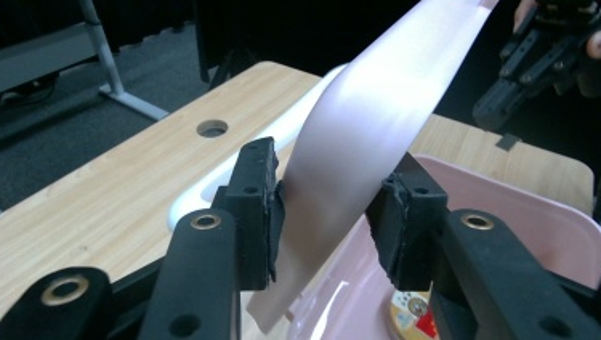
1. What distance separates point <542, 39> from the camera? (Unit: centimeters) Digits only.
29.7
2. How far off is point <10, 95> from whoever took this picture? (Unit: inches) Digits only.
71.7
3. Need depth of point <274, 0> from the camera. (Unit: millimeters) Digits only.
1280
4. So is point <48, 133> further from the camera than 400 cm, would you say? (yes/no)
no
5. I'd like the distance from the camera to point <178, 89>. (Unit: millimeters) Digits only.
1920
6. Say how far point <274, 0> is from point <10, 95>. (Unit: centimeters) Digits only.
156.7
